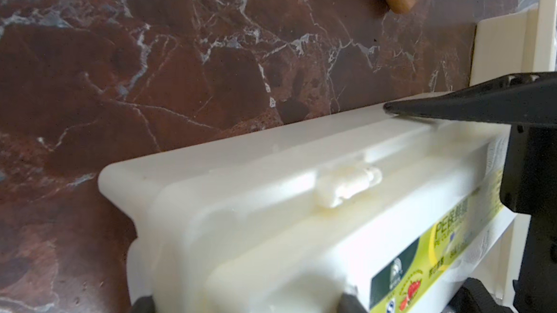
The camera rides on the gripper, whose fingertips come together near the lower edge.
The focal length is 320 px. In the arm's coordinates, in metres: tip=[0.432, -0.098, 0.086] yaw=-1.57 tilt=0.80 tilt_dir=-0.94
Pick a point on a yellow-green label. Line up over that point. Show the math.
Yellow-green label: at (413, 271)
Where the gripper would land: (246, 312)
Error right in the image ≈ 0.073 m
Error up in the image ≈ -0.004 m
Image right, in the arm's axes = (cos(yaw), sin(yaw)) = (cos(-1.57), sin(-1.57)) = (0.001, -1.000)
Image up, in the arm's axes = (-sin(yaw), cos(yaw)) = (1.000, 0.001)
Move = error right * image right + error up * image up = 0.073 * (0.001, -1.000) + (-0.004) * (1.000, 0.001) = (-0.004, -0.073) m
New position = tip + move = (0.432, -0.098) + (-0.004, -0.073) = (0.428, -0.171) m
Distance to move = sqrt((-0.004)^2 + (-0.073)^2) = 0.073 m
Lined up already (within 0.02 m)? 0.073 >= 0.02, so no
